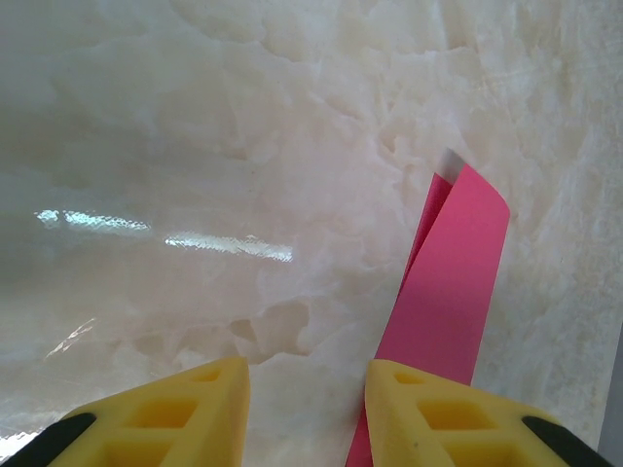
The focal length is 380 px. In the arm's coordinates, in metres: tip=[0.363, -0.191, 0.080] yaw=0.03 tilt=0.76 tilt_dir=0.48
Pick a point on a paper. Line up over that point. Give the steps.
Paper: pixel (448, 282)
Spot straight below the gripper: (194, 307)
Offset right in the picture: about 0.167 m
Offset up in the picture: about -0.017 m (as if seen from straight overhead; perspective puts the point's pixel above the landing spot)
Picture right, in the arm's axes = (cos(yaw), sin(yaw)) = (cos(0.03), sin(0.03)) = (1.000, 0.030)
Picture up, in the arm's axes = (-sin(yaw), cos(yaw)) = (-0.030, 1.000)
Move = offset right * picture right + offset up * picture up = 0.167 * (1.000, 0.030) + (-0.017) * (-0.030, 1.000) = (0.168, -0.012) m
New position = tip + move = (0.363, -0.191) + (0.168, -0.012) = (0.531, -0.203) m
Length of the move = sqrt(0.168^2 + (-0.012)^2) = 0.168 m
Lined up before moving (within 0.02 m)? 0.168 >= 0.02, so no
